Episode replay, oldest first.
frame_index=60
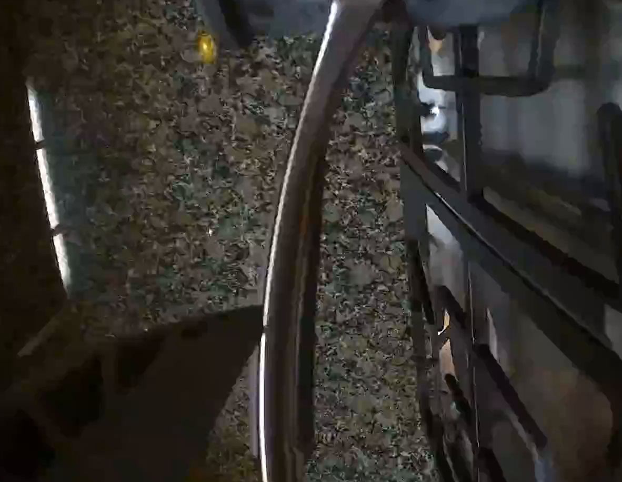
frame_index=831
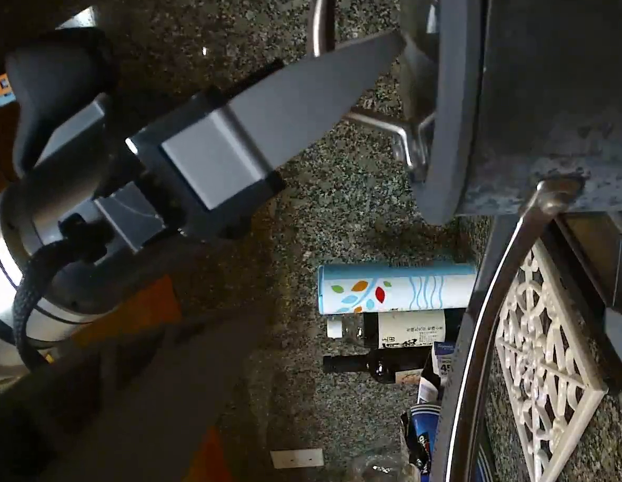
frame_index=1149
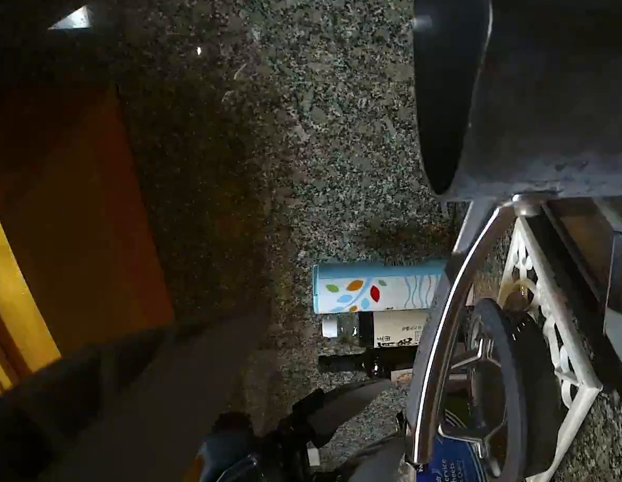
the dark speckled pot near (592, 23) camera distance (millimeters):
126
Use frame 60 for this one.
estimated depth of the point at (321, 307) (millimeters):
622
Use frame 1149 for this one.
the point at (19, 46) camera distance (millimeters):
637
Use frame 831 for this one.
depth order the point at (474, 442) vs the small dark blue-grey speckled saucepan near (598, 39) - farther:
point at (474, 442)
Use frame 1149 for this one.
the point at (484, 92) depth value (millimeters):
138
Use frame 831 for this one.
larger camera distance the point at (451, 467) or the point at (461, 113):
point at (451, 467)
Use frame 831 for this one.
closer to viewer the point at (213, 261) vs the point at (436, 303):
point at (436, 303)
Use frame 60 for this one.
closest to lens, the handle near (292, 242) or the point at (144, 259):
handle near (292, 242)
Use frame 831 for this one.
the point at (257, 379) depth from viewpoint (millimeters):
1011
